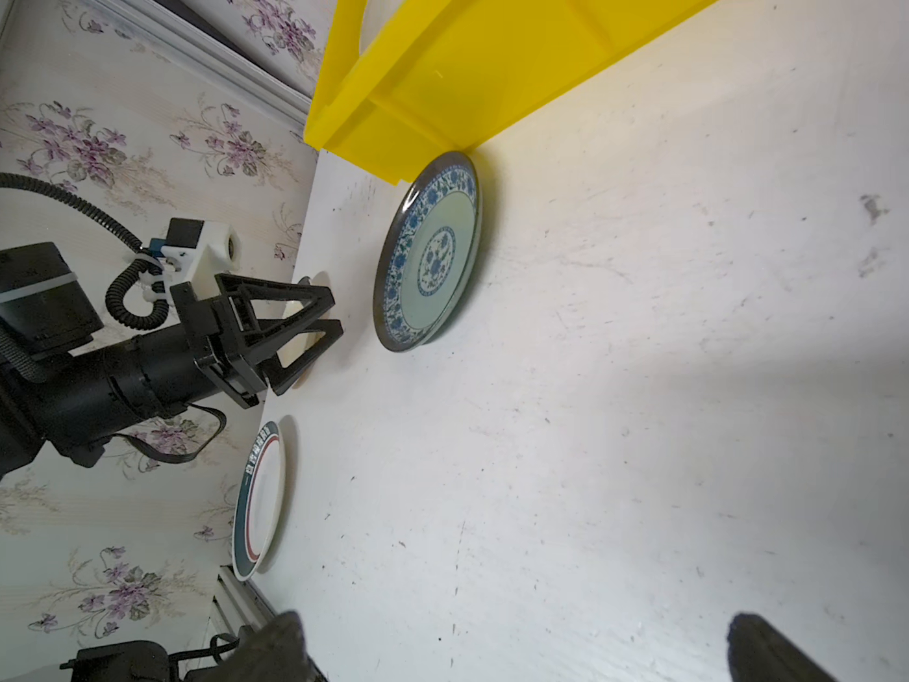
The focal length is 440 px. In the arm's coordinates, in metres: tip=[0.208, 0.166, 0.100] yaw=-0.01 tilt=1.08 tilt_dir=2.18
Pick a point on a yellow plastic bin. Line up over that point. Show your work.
Yellow plastic bin: at (463, 63)
Going straight down, the gripper lands at: (703, 601)
Offset right in the picture ≈ -0.079 m
Offset up in the picture ≈ 0.274 m
Picture right, in the arm's axes = (cos(yaw), sin(yaw)) = (cos(-0.01), sin(-0.01)) = (1.000, -0.010)
Picture up, in the arm's axes = (-sin(yaw), cos(yaw)) = (0.010, 1.000)
Move = offset right × picture right + offset up × picture up = -0.079 × (1.000, -0.010) + 0.274 × (0.010, 1.000) = (-0.076, 0.275) m
Goal = tip + move = (0.208, 0.166) + (-0.076, 0.275) = (0.132, 0.441) m
Distance to move = √((-0.076)² + 0.275²) = 0.285 m
Lined up before the move (within 0.02 m)? 0.285 ≥ 0.02, so no
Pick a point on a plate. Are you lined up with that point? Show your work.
Plate: at (433, 234)
Going straight down, the gripper lands at: (703, 601)
Offset right in the picture ≈ -0.188 m
Offset up in the picture ≈ 0.248 m
Picture right, in the arm's axes = (cos(yaw), sin(yaw)) = (cos(-0.01), sin(-0.01)) = (1.000, -0.010)
Picture up, in the arm's axes = (-sin(yaw), cos(yaw)) = (0.010, 1.000)
Move = offset right × picture right + offset up × picture up = -0.188 × (1.000, -0.010) + 0.248 × (0.010, 1.000) = (-0.186, 0.250) m
Goal = tip + move = (0.208, 0.166) + (-0.186, 0.250) = (0.022, 0.416) m
Distance to move = √((-0.186)² + 0.250²) = 0.312 m
Lined up (within 0.02 m)? 0.312 ≥ 0.02, so no
